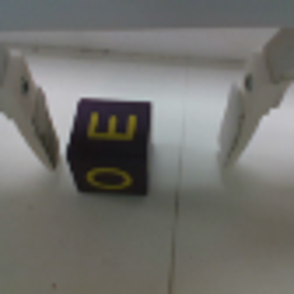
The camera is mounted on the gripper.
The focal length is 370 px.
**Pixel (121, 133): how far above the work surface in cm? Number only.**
3.5

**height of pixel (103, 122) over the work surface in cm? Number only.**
3.5

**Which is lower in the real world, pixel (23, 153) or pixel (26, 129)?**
pixel (23, 153)

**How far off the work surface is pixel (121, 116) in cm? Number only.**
3.5

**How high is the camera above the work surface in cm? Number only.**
16.8

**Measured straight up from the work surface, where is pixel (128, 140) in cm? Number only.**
3.5

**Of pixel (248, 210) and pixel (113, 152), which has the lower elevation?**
pixel (248, 210)

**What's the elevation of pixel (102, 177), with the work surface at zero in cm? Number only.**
1.9

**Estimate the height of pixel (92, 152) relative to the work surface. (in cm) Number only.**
3.4

